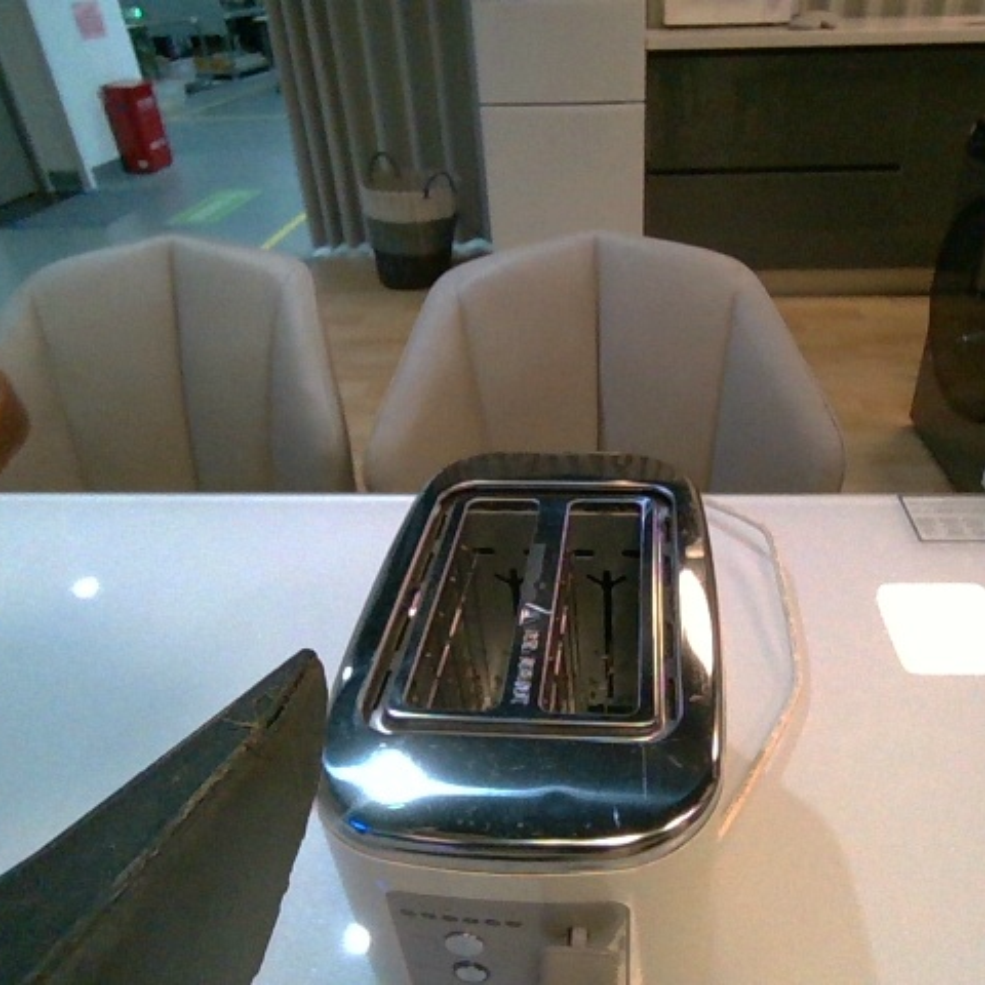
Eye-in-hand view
Question: Relative to the hand, does the toaster at (522, 795) fall on the left or right? Reply in plain English.
Answer: Going by the photo, left.

Question: State the up/down offset of the toaster at (522, 795) from the gripper's pointing line in the gripper's own frame. (in inches) Reply in plain English.
Answer: It's 5.9 inches down.

Question: how far forward must the claw go to be level with the toaster at (522, 795)
(in inches) Reply in plain English.
Answer: Roughly 4.3 inches ahead of the tips.

